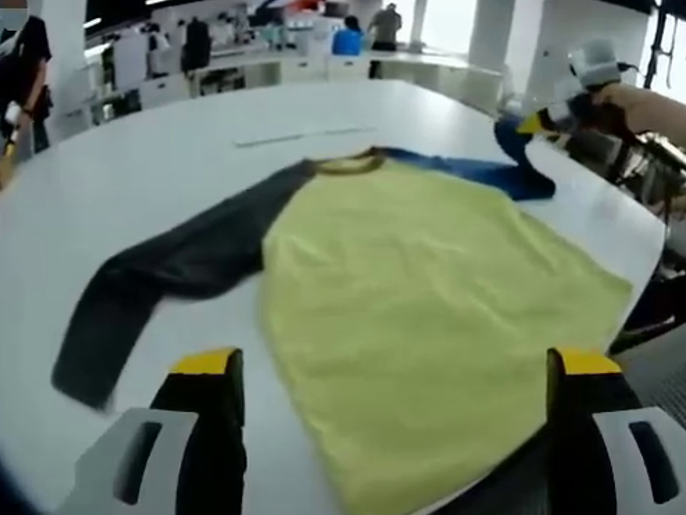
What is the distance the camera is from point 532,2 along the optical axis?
7.338 feet

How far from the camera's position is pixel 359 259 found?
0.28 meters

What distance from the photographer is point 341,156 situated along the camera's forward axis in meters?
0.46

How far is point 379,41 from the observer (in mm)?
3182

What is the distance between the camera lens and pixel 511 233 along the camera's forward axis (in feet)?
1.01

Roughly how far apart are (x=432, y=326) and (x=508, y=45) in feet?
14.00

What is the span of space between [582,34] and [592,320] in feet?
15.94

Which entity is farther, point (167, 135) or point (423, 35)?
point (423, 35)

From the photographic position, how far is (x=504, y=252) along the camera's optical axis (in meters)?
0.28

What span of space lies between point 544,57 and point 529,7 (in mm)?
928

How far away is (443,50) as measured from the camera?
13.055 feet

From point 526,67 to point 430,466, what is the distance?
4.75 meters

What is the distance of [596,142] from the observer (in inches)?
62.64

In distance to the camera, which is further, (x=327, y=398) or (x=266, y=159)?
(x=266, y=159)

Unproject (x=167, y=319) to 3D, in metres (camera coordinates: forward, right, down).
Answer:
(0.224, -0.156, 0.057)

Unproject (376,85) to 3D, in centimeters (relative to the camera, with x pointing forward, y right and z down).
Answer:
(97.2, 10.7, -64.2)

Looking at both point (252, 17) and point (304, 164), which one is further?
point (252, 17)
